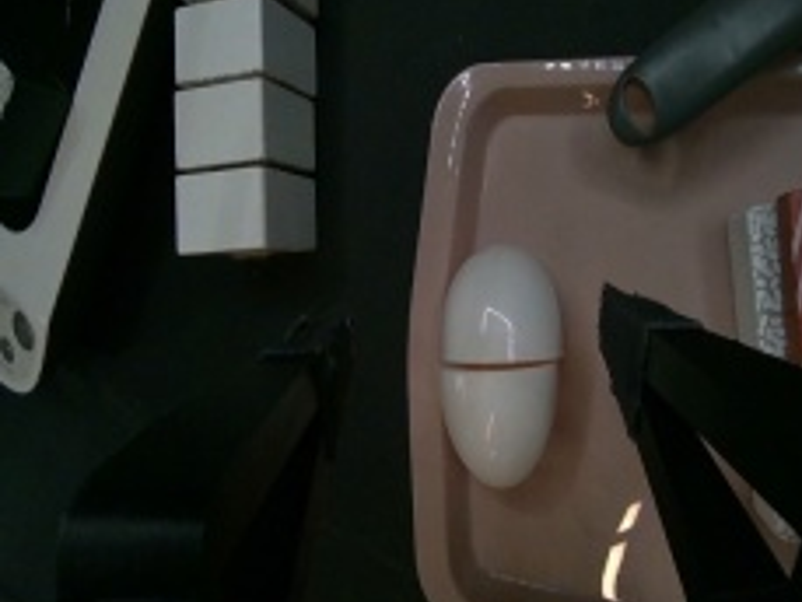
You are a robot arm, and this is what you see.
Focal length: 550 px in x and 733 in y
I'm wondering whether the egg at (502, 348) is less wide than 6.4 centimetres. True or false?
true
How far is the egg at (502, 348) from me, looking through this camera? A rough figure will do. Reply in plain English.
The estimated depth of the egg at (502, 348) from the camera is 16 centimetres.
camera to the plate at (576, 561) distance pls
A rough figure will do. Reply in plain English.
The plate at (576, 561) sits 17 centimetres from the camera.
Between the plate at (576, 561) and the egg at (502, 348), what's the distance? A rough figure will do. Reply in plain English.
Measured in 3D, the distance from the plate at (576, 561) to the egg at (502, 348) is 6 centimetres.
